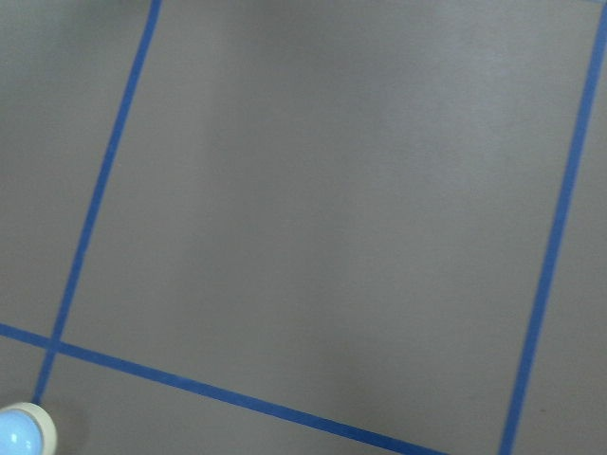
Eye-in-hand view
**Question:** Please report the distance between the lens and the surface at (397, 189).
**Answer:** Maybe 37.5 cm.

**Question:** Give me the range from the camera to the surface at (164, 130).
**Answer:** The depth is 40.4 cm.

**Question:** For this image, determine the depth of the surface at (385, 18).
**Answer:** Roughly 39.3 cm from the viewpoint.

